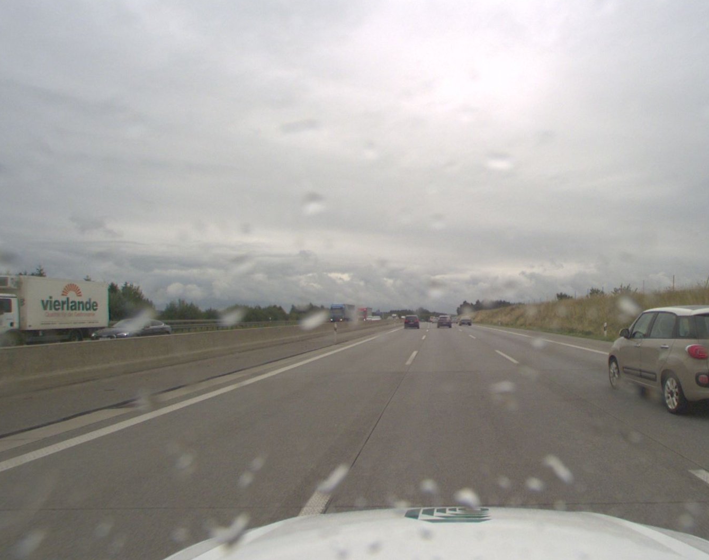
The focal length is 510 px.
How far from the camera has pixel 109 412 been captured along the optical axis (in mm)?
9387

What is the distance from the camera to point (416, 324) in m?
60.8

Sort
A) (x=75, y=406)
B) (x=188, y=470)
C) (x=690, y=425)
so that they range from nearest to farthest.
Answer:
(x=188, y=470), (x=690, y=425), (x=75, y=406)

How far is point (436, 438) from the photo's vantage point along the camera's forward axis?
6.19m

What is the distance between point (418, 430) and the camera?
22.1ft

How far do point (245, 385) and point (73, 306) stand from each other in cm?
2013

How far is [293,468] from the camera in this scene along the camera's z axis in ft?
17.5

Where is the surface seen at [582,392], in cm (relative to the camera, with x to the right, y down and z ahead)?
(441, 212, 916)

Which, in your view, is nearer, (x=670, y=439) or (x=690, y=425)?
(x=670, y=439)

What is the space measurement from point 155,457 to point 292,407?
3.07 metres

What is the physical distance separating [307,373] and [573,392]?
23.8ft

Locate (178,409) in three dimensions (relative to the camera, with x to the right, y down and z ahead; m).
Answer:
(-2.86, 2.19, 9.16)

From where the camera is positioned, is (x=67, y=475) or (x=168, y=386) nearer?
(x=67, y=475)

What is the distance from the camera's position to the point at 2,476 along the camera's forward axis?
561 centimetres

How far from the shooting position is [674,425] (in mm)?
6208

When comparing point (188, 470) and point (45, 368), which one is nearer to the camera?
point (188, 470)

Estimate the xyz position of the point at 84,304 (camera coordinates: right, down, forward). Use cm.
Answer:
(-1365, 138, 2956)

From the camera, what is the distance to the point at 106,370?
1352cm

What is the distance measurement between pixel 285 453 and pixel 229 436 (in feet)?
4.43

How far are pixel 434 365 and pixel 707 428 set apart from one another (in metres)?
9.79

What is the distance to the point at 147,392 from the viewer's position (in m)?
11.4

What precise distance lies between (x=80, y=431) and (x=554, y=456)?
20.9 feet

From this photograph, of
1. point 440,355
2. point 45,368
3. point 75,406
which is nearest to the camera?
point 75,406
